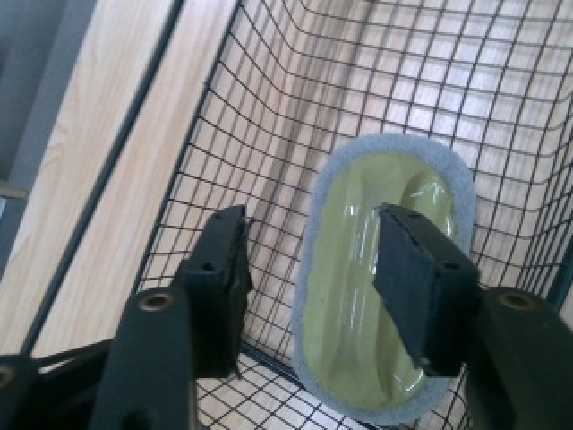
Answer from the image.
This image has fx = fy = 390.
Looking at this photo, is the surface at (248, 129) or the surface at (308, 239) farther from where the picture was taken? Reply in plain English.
Probably the surface at (248, 129).
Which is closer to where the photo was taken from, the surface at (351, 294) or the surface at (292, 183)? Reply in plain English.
The surface at (351, 294) is closer to the camera.
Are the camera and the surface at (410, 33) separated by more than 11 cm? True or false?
True.
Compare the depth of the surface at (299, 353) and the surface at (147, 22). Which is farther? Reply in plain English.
The surface at (147, 22) is the farther one.
